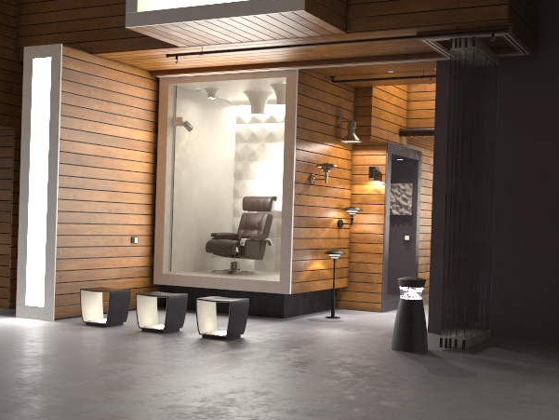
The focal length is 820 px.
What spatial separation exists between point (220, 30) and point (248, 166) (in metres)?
4.00

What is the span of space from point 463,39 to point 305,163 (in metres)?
2.68

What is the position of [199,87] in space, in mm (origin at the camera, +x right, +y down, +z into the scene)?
(-1048, -1611, 10910)

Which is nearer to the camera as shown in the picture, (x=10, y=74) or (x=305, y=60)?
(x=305, y=60)

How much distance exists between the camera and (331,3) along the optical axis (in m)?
7.87

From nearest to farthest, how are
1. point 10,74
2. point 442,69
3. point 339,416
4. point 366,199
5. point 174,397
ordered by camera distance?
point 339,416
point 174,397
point 442,69
point 10,74
point 366,199

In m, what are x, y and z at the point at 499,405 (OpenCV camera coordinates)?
(1.47, 1.30, 5.42)

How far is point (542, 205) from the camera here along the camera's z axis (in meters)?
8.57

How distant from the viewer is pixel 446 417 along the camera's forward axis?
198 inches

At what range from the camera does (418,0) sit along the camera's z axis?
25.7 feet

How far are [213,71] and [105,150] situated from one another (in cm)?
163

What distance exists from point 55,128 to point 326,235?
360 cm

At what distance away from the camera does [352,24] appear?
321 inches

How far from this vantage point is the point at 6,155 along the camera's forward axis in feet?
33.9

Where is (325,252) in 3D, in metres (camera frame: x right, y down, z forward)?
(0.57, 0.54, 10.27)

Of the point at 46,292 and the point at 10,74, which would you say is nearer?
the point at 46,292

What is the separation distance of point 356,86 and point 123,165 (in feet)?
10.9

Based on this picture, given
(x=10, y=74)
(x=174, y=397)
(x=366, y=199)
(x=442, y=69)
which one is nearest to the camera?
(x=174, y=397)

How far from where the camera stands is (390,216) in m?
12.4

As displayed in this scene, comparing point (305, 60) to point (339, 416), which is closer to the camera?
point (339, 416)

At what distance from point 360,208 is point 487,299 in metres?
3.15

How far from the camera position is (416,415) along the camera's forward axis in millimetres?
5073

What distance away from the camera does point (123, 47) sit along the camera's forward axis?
31.2 feet
